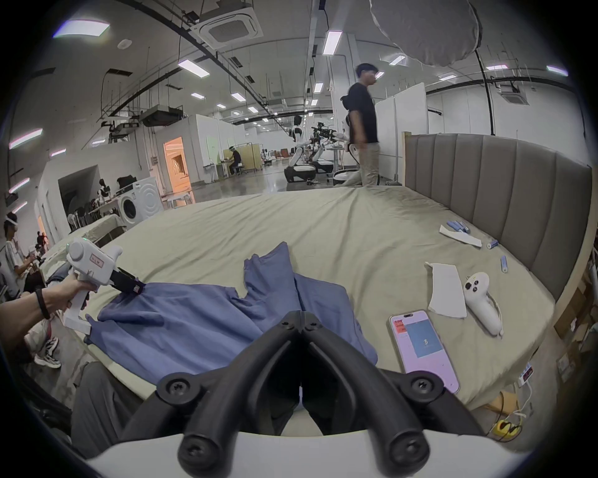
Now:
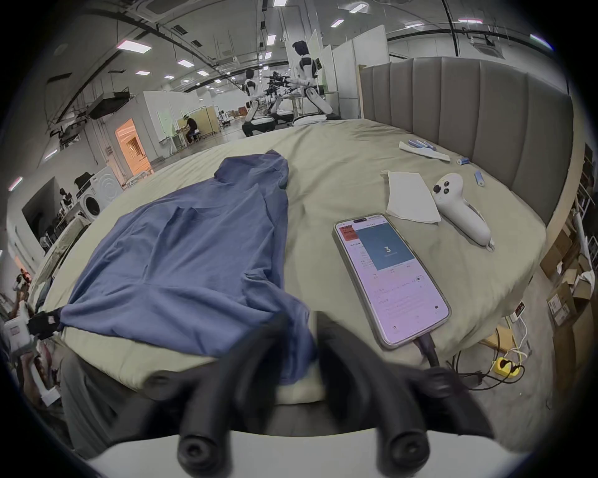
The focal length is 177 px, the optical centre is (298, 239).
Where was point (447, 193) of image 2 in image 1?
[475, 291]
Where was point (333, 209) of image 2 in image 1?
[387, 300]
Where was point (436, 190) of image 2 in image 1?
[467, 287]
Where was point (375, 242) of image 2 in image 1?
[417, 335]
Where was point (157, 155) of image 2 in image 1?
[199, 178]
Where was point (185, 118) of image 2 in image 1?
[231, 149]
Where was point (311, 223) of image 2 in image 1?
[370, 313]
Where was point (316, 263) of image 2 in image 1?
[374, 348]
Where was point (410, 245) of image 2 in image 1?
[441, 338]
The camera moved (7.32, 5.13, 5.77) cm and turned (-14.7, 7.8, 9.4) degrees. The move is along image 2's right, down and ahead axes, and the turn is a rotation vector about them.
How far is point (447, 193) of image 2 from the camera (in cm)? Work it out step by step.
Match in image 1: (475, 291)
Lens distortion: too large to triangulate
Estimated depth ≈ 19.4 cm
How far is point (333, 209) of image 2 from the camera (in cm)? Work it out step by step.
Match in image 1: (387, 300)
Lens distortion: too large to triangulate
Estimated depth ≈ 24.3 cm
